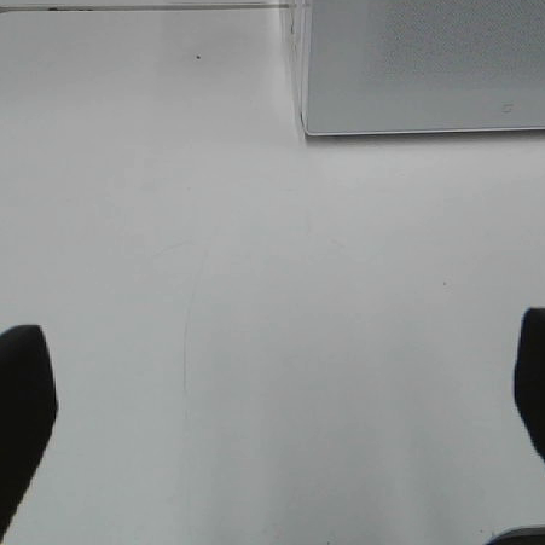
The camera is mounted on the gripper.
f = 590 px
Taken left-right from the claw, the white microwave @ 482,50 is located 6.3 inches right.
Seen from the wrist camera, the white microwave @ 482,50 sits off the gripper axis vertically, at 1.4 inches up.
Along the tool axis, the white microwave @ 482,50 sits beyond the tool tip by 15.2 inches.
